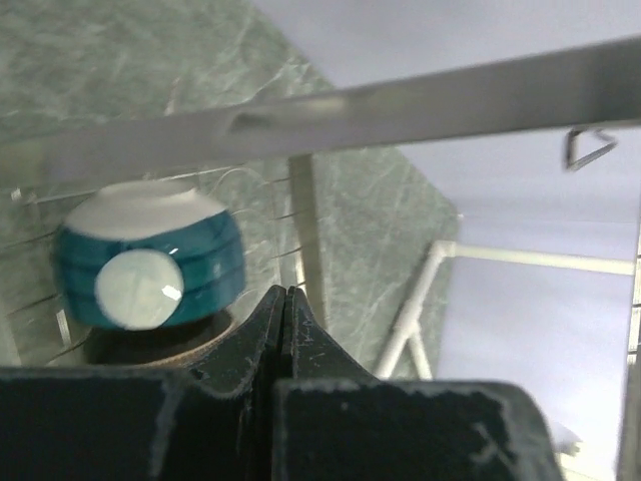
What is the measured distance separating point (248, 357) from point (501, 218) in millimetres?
1084

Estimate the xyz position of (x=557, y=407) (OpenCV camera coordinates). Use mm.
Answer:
(495, 348, 911)

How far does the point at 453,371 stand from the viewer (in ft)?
3.40

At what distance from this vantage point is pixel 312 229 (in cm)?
56.0

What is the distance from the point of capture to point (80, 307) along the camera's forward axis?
22.1 cm

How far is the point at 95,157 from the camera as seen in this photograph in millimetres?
166

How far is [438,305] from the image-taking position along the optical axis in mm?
978

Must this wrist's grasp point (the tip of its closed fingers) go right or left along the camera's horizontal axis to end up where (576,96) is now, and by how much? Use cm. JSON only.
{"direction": "right", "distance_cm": 7.8}

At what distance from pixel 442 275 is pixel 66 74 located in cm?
85.0

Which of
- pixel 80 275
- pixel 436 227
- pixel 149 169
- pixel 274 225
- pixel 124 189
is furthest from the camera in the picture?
pixel 436 227

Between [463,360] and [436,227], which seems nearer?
[436,227]

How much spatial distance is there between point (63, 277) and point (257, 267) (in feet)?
0.87

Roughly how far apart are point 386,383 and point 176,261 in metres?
0.20

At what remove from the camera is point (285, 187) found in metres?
0.51

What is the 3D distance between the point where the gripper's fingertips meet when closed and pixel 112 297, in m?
0.11

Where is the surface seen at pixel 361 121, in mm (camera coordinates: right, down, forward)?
(12, -37, 134)

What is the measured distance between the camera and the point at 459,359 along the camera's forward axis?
103.7cm

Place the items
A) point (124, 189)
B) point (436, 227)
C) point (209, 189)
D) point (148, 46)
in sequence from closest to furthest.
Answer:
point (124, 189), point (148, 46), point (209, 189), point (436, 227)

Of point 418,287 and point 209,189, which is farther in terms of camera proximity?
point 418,287

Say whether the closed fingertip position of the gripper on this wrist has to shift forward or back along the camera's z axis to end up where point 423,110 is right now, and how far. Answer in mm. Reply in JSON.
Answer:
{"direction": "back", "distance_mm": 21}

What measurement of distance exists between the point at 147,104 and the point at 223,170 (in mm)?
98

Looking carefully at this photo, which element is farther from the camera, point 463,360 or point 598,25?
point 463,360

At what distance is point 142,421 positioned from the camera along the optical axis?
32 mm

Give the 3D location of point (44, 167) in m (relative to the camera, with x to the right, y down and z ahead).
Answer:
(-0.115, -0.030, 0.176)

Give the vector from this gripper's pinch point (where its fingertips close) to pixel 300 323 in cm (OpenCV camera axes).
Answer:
(0.7, 0.2, -4.4)

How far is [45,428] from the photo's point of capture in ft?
0.10

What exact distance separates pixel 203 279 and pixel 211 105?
0.24 m
